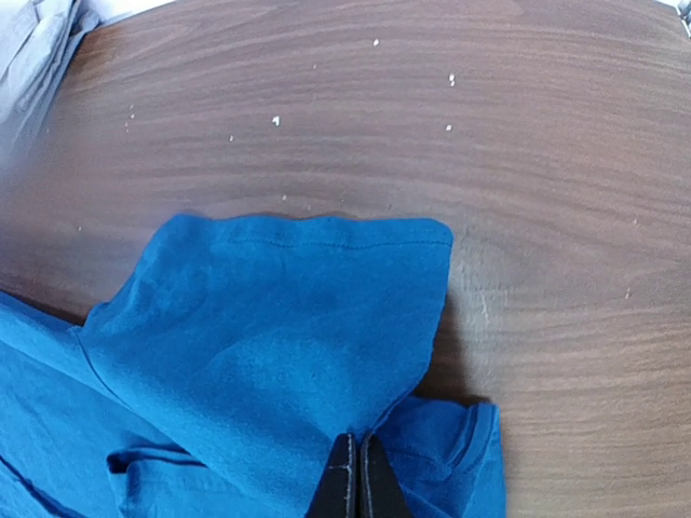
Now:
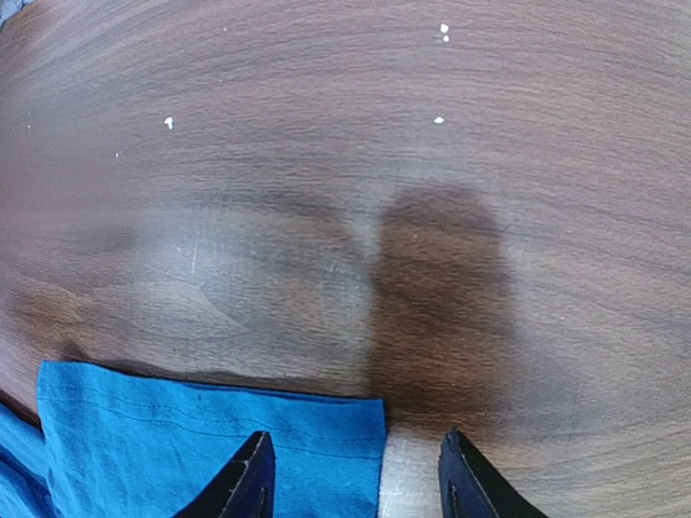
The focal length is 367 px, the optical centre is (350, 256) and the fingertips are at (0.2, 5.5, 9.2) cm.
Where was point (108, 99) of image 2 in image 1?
[220, 102]
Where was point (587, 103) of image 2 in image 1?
[532, 119]
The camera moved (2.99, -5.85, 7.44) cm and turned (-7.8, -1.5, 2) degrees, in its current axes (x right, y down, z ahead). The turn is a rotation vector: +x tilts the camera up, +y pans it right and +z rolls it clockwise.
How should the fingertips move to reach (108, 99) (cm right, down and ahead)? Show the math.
Same point in image 1: (220, 102)
Lens distortion: too large to triangulate
Estimated depth: about 14.2 cm
Right of the camera: about -12.0 cm
Down from the camera: about -7.8 cm
From the fingertips = (right, down, depth) - fingertips = (-12.0, -7.8, 14.2) - (0.2, 5.5, 9.2) = (-12.2, -13.3, 5.0) cm
Would closing now pinch that exact spot? no
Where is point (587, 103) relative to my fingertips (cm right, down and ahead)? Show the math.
Same point in image 1: (532, 119)
Lens distortion: too large to triangulate
Estimated depth: about 9.8 cm
Right of the camera: about 8.0 cm
Down from the camera: about -5.2 cm
From the fingertips = (right, down, depth) - fingertips = (8.0, -5.2, 9.8) - (0.2, 5.5, 9.2) = (7.8, -10.7, 0.6) cm
Would closing now pinch that exact spot? no
